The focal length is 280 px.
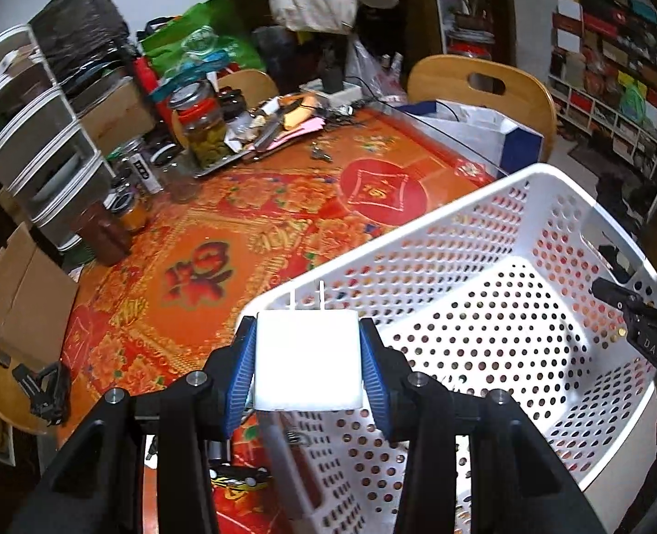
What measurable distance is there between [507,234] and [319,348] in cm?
24.8

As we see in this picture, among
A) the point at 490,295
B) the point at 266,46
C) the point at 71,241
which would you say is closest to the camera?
the point at 490,295

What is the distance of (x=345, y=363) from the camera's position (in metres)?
0.102

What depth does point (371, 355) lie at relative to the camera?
91mm

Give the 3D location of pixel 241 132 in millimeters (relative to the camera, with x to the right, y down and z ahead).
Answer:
(-190, -295, 555)

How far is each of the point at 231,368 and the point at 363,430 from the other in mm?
193

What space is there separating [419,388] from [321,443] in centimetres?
16.1

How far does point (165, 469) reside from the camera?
4.0 cm

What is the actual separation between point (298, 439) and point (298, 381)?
3.53 inches

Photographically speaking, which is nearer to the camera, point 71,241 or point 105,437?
point 105,437

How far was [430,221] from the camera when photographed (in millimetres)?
196

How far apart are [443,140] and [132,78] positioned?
0.982 m

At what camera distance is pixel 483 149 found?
508 millimetres

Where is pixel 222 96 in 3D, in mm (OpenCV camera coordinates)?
(-272, -445, 608)

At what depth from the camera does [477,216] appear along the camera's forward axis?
213 millimetres

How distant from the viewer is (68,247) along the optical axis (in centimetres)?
44.9

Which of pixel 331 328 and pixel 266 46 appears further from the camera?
pixel 266 46

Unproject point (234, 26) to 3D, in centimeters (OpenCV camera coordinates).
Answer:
(-33.6, -90.3, 73.4)

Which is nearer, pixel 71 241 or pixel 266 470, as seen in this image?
pixel 266 470

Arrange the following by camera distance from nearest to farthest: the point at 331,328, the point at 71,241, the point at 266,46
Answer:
the point at 331,328 < the point at 71,241 < the point at 266,46

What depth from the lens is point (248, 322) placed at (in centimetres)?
10.8

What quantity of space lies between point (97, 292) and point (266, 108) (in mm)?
570

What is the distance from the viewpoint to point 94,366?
0.324 meters
